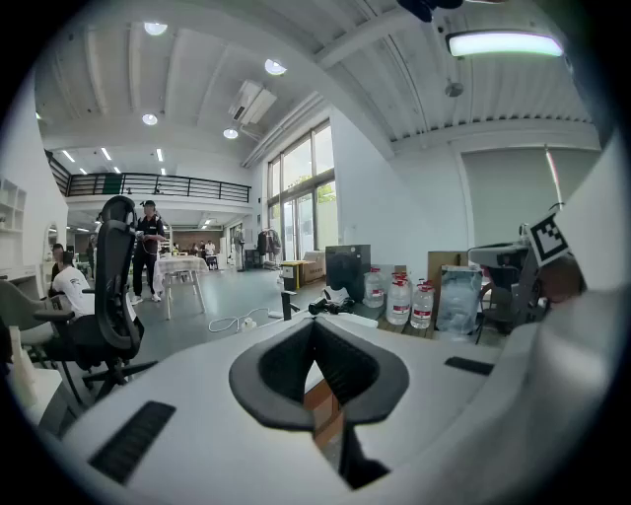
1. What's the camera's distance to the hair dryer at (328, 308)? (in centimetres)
The hair dryer at (328, 308) sits 81.6 cm from the camera.
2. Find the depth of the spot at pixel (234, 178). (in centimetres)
The spot at pixel (234, 178) sits 556.0 cm from the camera.
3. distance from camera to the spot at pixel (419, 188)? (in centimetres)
Measured from the camera, the spot at pixel (419, 188) is 197.8 cm away.
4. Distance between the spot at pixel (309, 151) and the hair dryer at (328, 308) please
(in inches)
Measured point to point, the spot at pixel (309, 151) and the hair dryer at (328, 308) are 183.6 in apart.
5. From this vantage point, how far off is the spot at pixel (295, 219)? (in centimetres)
The camera is separated from the spot at pixel (295, 219) by 449.9 cm.
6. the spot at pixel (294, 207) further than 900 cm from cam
no
